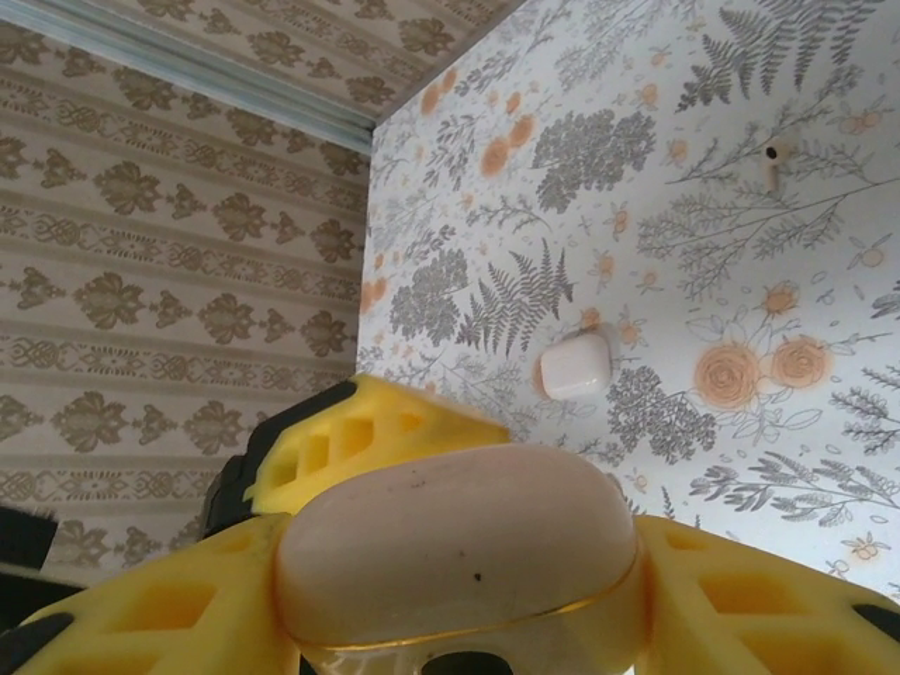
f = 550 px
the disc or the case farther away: The case
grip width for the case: 5.5cm
